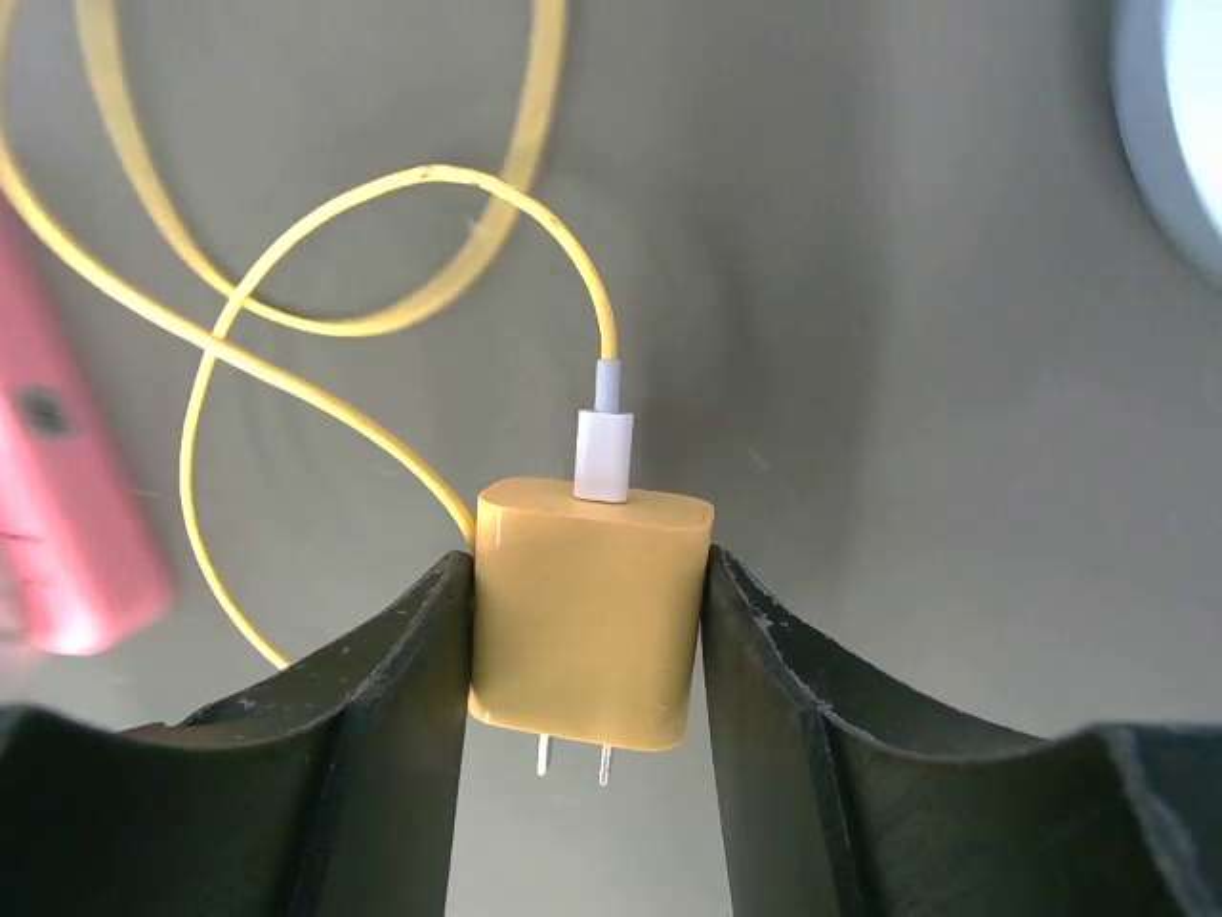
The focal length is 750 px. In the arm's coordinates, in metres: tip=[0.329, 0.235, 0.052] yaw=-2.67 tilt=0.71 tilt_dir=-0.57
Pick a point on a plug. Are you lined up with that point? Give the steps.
Plug: at (587, 562)
Going straight down, the gripper lands at: (592, 566)
Error right in the picture: about 0.006 m
Error up in the picture: about 0.008 m
Picture right, in the arm's axes = (cos(yaw), sin(yaw)) = (cos(-2.67), sin(-2.67)) = (-0.891, -0.454)
Picture up, in the arm's axes = (-sin(yaw), cos(yaw)) = (0.454, -0.891)
Move = error right * picture right + error up * picture up = 0.006 * (-0.891, -0.454) + 0.008 * (0.454, -0.891) = (-0.002, -0.010) m
Goal = tip + move = (0.329, 0.235) + (-0.002, -0.010) = (0.327, 0.225) m
Distance to move = sqrt((-0.002)^2 + (-0.010)^2) = 0.010 m
Lined up (within 0.02 m)? 0.010 < 0.02, so yes
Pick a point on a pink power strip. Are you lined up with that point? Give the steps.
Pink power strip: at (86, 568)
Going straight down, the gripper lands at: (592, 566)
Error right in the picture: about -0.172 m
Error up in the picture: about -0.034 m
Picture right, in the arm's axes = (cos(yaw), sin(yaw)) = (cos(-2.67), sin(-2.67)) = (-0.891, -0.454)
Picture up, in the arm's axes = (-sin(yaw), cos(yaw)) = (0.454, -0.891)
Move = error right * picture right + error up * picture up = -0.172 * (-0.891, -0.454) + (-0.034) * (0.454, -0.891) = (0.138, 0.108) m
Goal = tip + move = (0.329, 0.235) + (0.138, 0.108) = (0.467, 0.343) m
Distance to move = sqrt(0.138^2 + 0.108^2) = 0.175 m
Lined up (within 0.02 m)? 0.175 >= 0.02, so no
